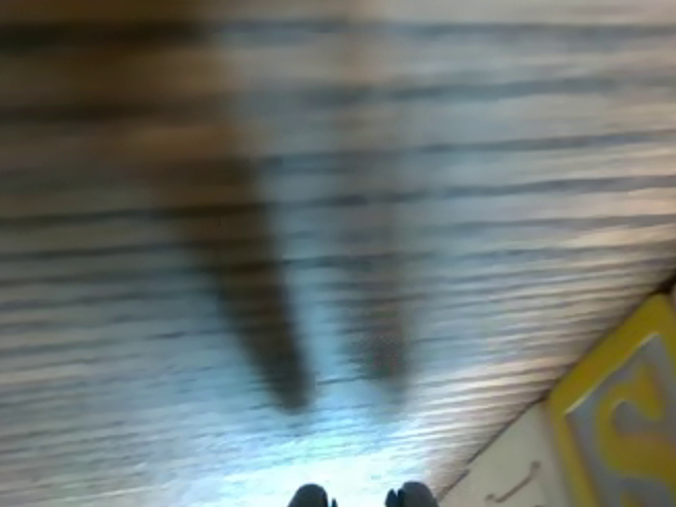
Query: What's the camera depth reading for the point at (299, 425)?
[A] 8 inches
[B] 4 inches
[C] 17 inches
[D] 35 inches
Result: B
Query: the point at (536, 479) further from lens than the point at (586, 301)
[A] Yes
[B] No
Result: A
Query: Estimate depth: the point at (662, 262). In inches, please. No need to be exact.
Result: 3 inches
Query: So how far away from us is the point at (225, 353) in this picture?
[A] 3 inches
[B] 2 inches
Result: A
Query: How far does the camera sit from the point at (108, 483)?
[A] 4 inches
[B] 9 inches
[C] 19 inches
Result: A
